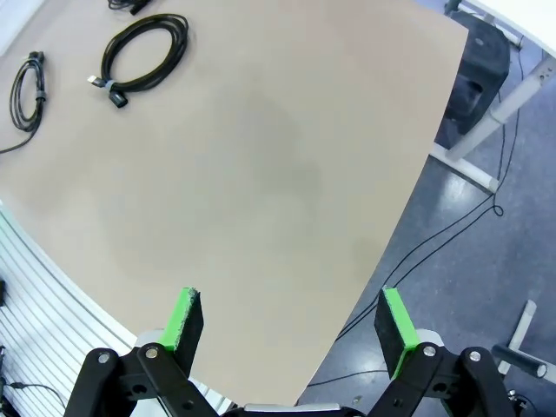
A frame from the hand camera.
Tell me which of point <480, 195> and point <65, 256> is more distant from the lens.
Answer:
Point <480, 195>
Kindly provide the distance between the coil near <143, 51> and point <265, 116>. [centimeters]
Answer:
23.9 centimetres
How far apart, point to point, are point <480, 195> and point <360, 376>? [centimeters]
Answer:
91.5 centimetres
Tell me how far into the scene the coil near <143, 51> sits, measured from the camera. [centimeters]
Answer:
40.6 centimetres
